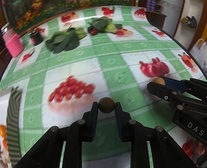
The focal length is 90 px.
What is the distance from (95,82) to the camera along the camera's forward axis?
172 mm

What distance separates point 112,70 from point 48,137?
164 mm

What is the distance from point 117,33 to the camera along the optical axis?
288 millimetres

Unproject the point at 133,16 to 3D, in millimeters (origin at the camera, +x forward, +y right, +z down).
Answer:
(378, 163, -371)

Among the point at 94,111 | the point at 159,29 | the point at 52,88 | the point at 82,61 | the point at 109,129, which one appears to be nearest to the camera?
the point at 94,111

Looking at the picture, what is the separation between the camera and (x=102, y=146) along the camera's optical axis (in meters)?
0.110

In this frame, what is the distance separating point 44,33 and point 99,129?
1.615ft

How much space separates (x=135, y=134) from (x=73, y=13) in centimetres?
49.8

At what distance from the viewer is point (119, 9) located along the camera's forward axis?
1.141ft

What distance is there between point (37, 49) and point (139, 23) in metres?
0.503

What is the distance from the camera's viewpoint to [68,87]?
0.551ft

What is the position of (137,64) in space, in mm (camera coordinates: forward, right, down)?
(198, 78, -46)

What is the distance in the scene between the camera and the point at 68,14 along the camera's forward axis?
32.5cm

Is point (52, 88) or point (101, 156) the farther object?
point (52, 88)

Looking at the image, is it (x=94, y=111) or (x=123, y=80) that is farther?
(x=123, y=80)

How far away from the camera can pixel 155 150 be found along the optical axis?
1.88 inches

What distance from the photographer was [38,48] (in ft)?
0.908

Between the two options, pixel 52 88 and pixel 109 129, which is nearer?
pixel 109 129

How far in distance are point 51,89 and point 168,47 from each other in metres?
0.380

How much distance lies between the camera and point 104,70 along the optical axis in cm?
18.8

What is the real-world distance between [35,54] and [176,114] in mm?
401

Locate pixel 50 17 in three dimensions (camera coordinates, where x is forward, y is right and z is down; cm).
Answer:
(73.7, -65.7, -80.7)

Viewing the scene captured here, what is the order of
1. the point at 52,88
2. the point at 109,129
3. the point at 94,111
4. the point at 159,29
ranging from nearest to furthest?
the point at 94,111, the point at 109,129, the point at 52,88, the point at 159,29
